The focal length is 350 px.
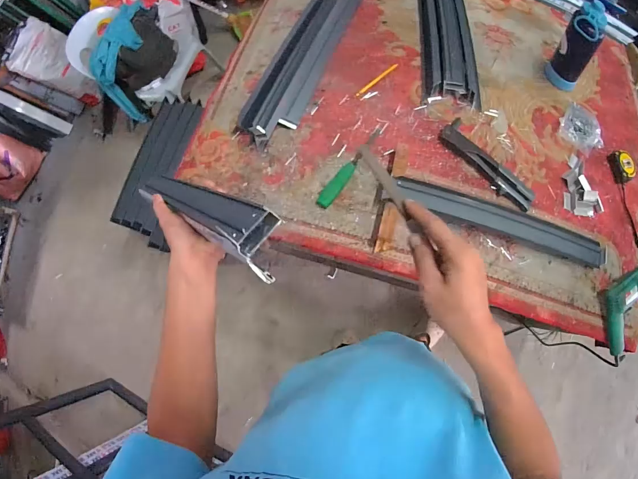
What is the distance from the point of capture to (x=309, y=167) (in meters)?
0.758

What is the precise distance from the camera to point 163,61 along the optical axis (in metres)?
1.315

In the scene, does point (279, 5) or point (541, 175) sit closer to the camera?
point (541, 175)

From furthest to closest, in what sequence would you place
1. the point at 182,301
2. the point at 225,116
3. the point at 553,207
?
the point at 225,116, the point at 553,207, the point at 182,301

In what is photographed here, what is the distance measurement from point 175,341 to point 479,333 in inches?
12.99

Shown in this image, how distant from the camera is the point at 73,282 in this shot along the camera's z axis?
1582 mm

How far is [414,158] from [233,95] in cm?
47.3

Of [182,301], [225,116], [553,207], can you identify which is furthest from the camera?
[225,116]

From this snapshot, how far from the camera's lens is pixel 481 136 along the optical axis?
2.368 feet

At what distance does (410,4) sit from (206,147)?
73.1 cm

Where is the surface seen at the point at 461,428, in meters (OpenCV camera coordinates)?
(0.149, 0.182, 0.293)

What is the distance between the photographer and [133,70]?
122.3 cm

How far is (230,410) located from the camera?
120.9 cm

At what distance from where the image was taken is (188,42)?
54.01 inches

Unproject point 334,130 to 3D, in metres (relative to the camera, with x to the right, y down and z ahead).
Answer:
(0.039, -0.245, 0.770)

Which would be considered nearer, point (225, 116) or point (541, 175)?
point (541, 175)

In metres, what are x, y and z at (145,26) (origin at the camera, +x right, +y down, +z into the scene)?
(-0.746, -0.996, 1.242)

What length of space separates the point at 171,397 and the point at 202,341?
0.077m

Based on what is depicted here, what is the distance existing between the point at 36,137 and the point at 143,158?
61.60 inches

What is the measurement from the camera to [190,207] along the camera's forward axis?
41.4 cm

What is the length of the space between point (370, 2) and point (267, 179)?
0.642m

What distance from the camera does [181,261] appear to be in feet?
1.278
